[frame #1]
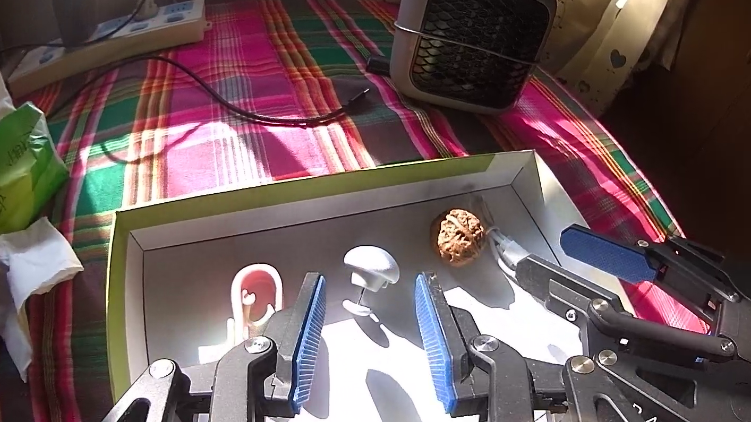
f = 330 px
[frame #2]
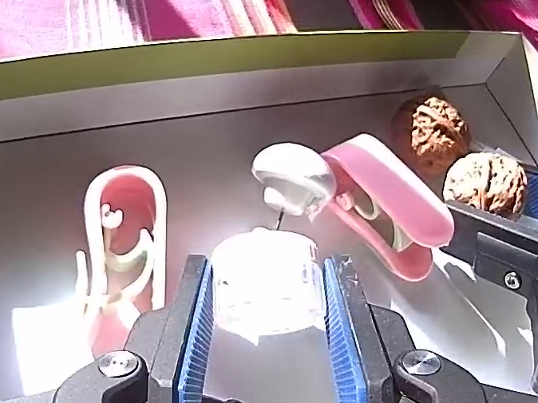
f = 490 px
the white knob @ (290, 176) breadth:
0.020 m
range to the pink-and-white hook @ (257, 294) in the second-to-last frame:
0.124 m
